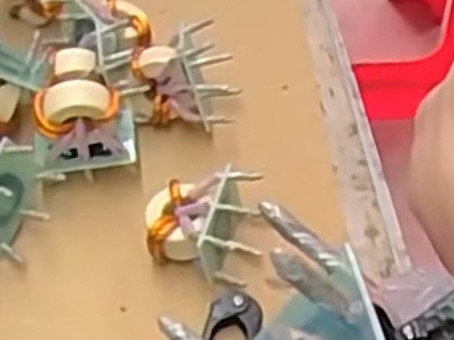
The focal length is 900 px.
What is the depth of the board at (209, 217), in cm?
33.3
